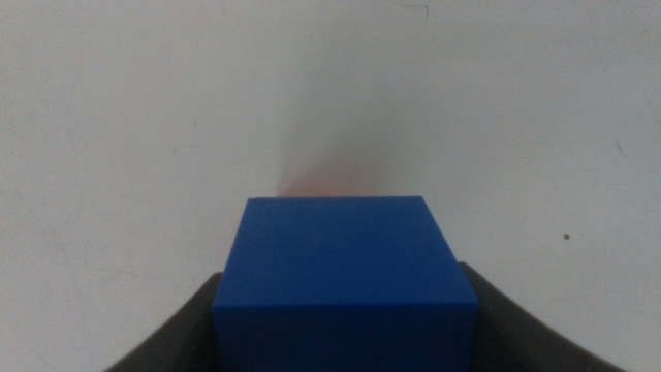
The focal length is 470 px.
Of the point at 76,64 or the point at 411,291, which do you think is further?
the point at 76,64

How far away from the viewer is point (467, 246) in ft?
0.882

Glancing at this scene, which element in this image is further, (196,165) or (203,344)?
(196,165)

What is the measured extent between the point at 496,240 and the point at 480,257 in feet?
0.044

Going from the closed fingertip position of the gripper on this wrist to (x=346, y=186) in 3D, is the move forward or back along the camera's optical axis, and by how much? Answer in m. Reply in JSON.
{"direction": "forward", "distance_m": 0.148}

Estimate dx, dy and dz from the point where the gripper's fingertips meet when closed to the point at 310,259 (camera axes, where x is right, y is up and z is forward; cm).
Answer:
(-1.1, 0.8, 1.6)

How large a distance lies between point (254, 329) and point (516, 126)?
8.22 inches

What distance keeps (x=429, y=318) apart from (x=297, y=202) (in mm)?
72

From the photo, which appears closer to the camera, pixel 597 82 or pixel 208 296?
pixel 208 296

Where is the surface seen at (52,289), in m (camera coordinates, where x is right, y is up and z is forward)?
(-0.161, -0.057, 0.266)

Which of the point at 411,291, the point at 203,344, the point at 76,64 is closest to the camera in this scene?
the point at 203,344

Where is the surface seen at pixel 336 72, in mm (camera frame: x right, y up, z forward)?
(0, 66, 266)

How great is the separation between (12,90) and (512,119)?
28.3 cm

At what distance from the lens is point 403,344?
4.85 inches

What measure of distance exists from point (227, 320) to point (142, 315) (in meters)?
0.189

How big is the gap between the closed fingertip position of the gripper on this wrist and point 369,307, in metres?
0.005

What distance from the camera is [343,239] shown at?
138 mm

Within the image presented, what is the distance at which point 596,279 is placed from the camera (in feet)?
0.887

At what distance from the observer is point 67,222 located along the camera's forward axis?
0.265 metres

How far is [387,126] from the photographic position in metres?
0.267

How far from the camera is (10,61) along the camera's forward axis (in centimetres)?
26.3

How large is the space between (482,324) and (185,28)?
0.776ft

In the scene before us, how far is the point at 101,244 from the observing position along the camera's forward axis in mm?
266

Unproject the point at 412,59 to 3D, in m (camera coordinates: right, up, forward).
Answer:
(0.044, 0.074, 0.267)

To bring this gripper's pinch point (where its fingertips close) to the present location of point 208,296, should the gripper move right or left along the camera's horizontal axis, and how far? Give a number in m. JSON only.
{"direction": "left", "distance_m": 0.033}

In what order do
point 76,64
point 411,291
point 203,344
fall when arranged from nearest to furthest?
1. point 203,344
2. point 411,291
3. point 76,64

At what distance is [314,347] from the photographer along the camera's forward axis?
124 mm
